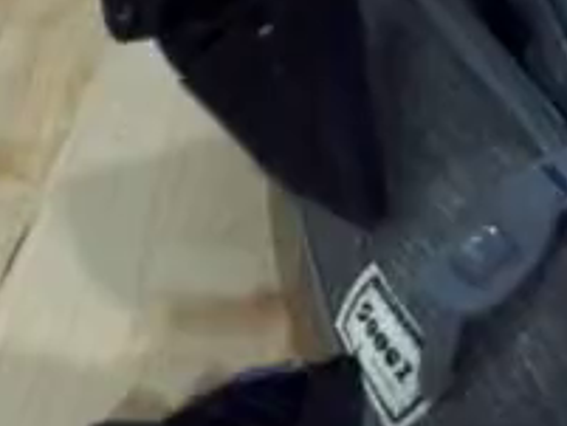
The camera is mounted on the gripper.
Query: Report the depth value at the point at x=441, y=12.
Result: ~23.1cm
Query: What's the depth of the bag at x=531, y=294 in this frame?
Result: ~19.2cm
Query: In terms of distance to the camera, which is greater: the point at x=181, y=63 or the point at x=49, y=368?
Result: the point at x=49, y=368
Query: Which of the two, the small white label at x=390, y=345 or the point at x=74, y=410, is further from the camera?
Result: the point at x=74, y=410
Query: Checking: how far is the point at x=286, y=77 from my camera right now?
Result: ~20.3cm
Query: What depth does the camera see the point at x=497, y=348 at?
Result: ~19.8cm
Query: How far away does the point at x=509, y=252 sit from the point where this was shot?
Result: ~19.2cm
